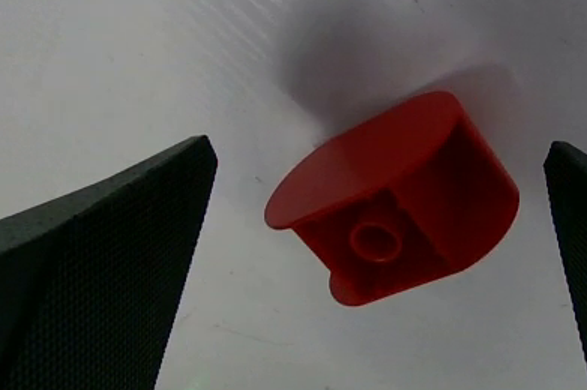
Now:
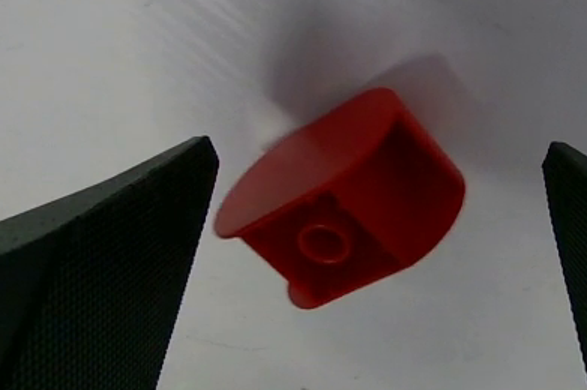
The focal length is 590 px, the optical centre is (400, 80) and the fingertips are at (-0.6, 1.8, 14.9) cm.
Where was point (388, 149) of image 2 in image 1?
[446, 151]
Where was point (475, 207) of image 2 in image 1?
[522, 217]
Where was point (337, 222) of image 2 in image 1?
[390, 221]
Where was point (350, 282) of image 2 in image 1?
[398, 282]
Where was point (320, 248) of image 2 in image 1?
[371, 246]
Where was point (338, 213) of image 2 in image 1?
[395, 212]
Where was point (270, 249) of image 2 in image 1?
[321, 244]
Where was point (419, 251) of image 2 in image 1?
[471, 256]
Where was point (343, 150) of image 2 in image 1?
[403, 149]
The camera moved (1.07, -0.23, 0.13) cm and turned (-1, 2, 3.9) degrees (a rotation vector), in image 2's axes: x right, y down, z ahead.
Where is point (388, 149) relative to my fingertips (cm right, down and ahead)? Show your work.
Same point in image 1: (446, 151)
Lens distortion: small
With the camera's turn undone = (446, 151) rotated by (1, -2, -3.9) degrees = (430, 138)
Shift in x = 430 - 388 = 42 px
Pixels from centre = 430 - 400 = 30 px
Depth = (focal length * move right - pixels from centre * move ahead) / shift = (590 * 1.07 - 30 * 0.13) / 42 = (631.3 - 3.9) / 42 = 627.4 / 42 = 14.9 cm
Right of the camera = (x - centre x) * depth / focal length = (388 - 400) * 14.9 / 590 = -0.3 cm
Down from the camera = (y - centre y) * depth / focal length = (149 - 80) * 14.9 / 590 = 1.7 cm
From the fingertips = (right, down, depth) - fingertips = (-0.3, 1.7, 14.9) - (-0.6, 1.8, 14.9) = (0.3, -0.1, 0.0) cm
Between the fingers? yes
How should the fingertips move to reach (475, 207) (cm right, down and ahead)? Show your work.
Same point in image 1: (522, 217)
Lens distortion: small
With the camera's turn undone = (522, 217) rotated by (1, -2, -3.9) degrees = (509, 197)
Shift in x = 509 - 475 = 34 px
Pixels from centre = 509 - 400 = 109 px
Depth = (focal length * move right - pixels from centre * move ahead) / shift = (590 * 1.07 - 109 * 0.13) / 34 = (631.3 - 14.17) / 34 = 617.13 / 34 = 18.2 cm
Right of the camera = (x - centre x) * depth / focal length = (475 - 400) * 18.2 / 590 = 2.3 cm
Down from the camera = (y - centre y) * depth / focal length = (207 - 80) * 18.2 / 590 = 3.9 cm
From the fingertips = (right, down, depth) - fingertips = (2.3, 3.9, 18.2) - (-0.6, 1.8, 14.9) = (2.9, 2.1, 3.3) cm
Between the fingers? no
